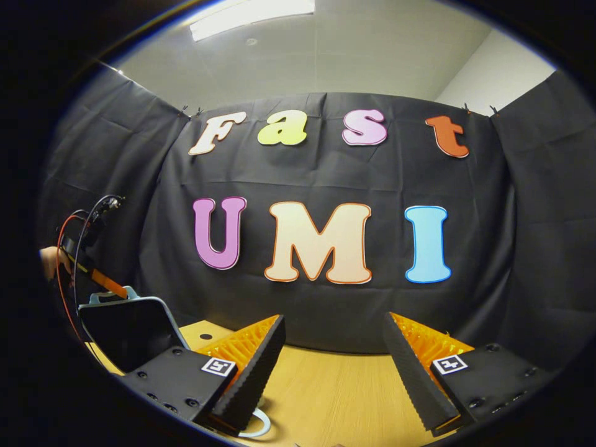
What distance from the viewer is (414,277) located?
1.837ft

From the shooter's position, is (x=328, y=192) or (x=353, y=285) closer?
(x=353, y=285)

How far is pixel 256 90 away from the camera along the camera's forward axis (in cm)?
203.8

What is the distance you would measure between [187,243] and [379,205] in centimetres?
81.1

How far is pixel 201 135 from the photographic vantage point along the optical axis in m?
0.96

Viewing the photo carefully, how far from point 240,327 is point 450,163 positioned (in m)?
1.17

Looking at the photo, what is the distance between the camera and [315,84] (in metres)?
1.87

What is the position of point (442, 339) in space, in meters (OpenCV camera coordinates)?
(0.085, 0.082, 0.077)

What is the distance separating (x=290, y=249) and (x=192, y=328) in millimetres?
636

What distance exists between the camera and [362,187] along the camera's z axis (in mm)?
684

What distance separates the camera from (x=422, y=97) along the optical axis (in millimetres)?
1669

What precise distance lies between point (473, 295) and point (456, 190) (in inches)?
19.01

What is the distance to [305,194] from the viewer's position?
720mm

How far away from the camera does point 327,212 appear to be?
27.04 inches

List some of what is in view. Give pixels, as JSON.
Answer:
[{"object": "tabletop", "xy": [329, 397]}]

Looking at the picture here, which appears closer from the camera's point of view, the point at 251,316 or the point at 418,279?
the point at 418,279

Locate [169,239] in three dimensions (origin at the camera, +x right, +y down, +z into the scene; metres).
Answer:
(-0.639, 0.079, 0.825)

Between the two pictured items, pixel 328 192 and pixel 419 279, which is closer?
pixel 419 279
